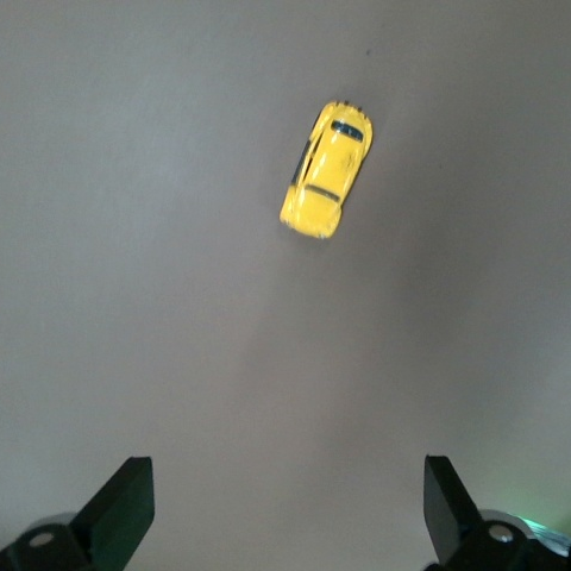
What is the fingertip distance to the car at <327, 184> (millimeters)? Around 234 millimeters to the car at <327, 184>.
